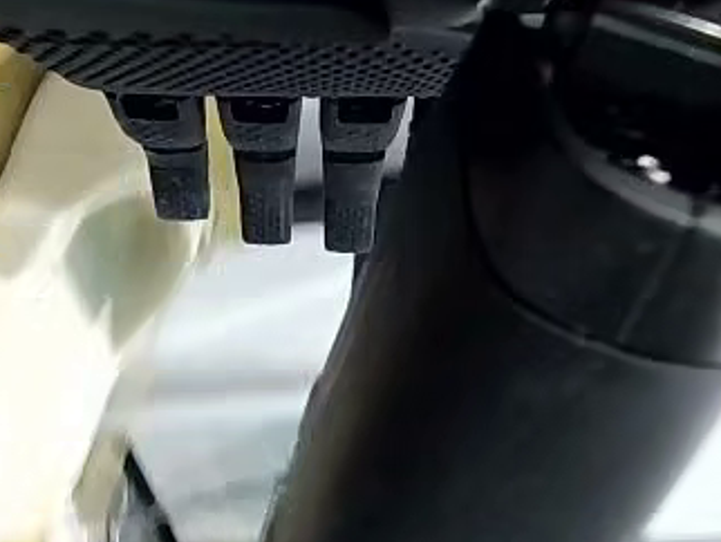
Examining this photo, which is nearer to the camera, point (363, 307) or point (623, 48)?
point (623, 48)

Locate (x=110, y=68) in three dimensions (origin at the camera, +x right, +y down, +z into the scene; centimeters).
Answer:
(-3.0, -2.5, 8.0)

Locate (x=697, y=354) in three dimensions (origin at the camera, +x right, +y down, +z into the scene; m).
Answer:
(0.028, 0.007, 0.060)

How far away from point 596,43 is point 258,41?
0.030 meters

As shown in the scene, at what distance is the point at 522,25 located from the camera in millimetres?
60

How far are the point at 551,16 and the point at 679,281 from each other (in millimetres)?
25

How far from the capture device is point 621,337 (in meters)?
0.059

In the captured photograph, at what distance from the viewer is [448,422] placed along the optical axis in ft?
0.233

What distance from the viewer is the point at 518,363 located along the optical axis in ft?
0.210

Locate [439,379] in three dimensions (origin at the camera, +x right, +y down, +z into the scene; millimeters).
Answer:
(8, 11, 69)

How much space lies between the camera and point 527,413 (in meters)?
0.067

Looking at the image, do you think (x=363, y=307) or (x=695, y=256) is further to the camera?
(x=363, y=307)

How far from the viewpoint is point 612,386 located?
0.063m

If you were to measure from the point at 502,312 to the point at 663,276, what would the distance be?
0.014 metres

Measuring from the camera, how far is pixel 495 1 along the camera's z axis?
0.196 ft

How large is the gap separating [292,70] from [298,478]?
5.4 cm

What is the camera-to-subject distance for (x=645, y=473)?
2.78 inches

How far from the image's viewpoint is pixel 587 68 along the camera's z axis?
2.23 inches
